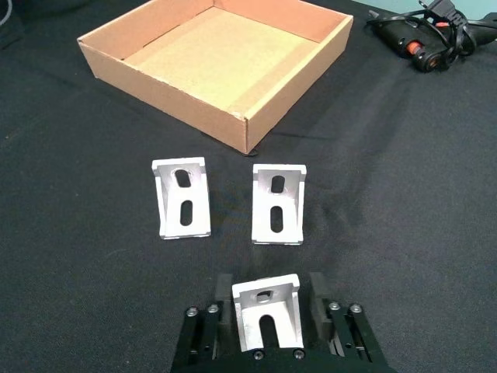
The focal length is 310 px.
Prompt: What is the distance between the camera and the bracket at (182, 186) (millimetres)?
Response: 242 mm.

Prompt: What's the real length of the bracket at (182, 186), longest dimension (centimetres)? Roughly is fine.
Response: 5 cm.

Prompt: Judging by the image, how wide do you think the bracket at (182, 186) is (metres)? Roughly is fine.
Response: 0.03 m.

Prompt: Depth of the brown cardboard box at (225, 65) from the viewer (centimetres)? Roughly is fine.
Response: 34 cm.

